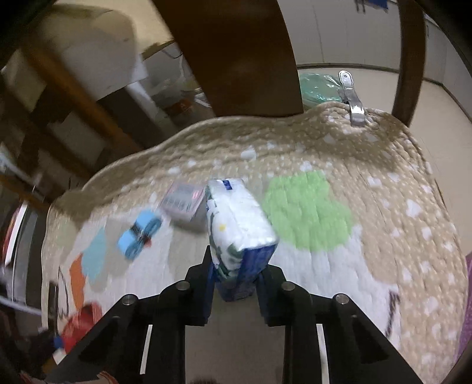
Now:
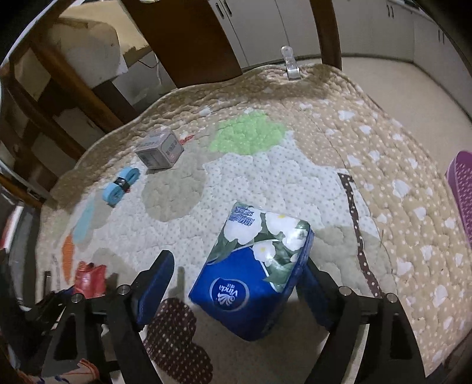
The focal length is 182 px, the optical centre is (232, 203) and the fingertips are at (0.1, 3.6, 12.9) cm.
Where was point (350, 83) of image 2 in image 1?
[419, 154]
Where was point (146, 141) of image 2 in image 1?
[173, 195]
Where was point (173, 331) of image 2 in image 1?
out of view
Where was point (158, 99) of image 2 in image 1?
[188, 127]
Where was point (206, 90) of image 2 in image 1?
[253, 126]
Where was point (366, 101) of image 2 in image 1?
[433, 188]
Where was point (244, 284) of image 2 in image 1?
out of view
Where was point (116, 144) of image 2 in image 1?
[131, 173]
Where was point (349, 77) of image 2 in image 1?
[419, 146]
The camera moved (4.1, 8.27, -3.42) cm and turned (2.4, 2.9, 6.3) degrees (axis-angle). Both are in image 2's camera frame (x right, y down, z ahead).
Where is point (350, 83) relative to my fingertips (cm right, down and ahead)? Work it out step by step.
Same point in image 1: (419, 154)
Lens distortion: too large to triangulate
Estimated depth ≈ 15.5 cm
Right of the camera ≈ 14.9 cm
Down from the camera ≈ -15.3 cm
Offset = (right, down, depth) − fingertips = (14.9, -15.3, 15.5) − (0.1, 3.6, 12.9) = (14.8, -18.9, 2.6) cm
Between the fingers? no
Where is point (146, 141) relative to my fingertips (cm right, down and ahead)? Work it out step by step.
Same point in image 1: (173, 195)
Lens distortion: too large to triangulate
Estimated depth ≈ 19.6 cm
Right of the camera ≈ -10.6 cm
Down from the camera ≈ -7.7 cm
Offset = (right, down, depth) − fingertips = (-10.6, -7.7, 19.6) − (0.1, 3.6, 12.9) = (-10.7, -11.3, 6.7) cm
Between the fingers? no
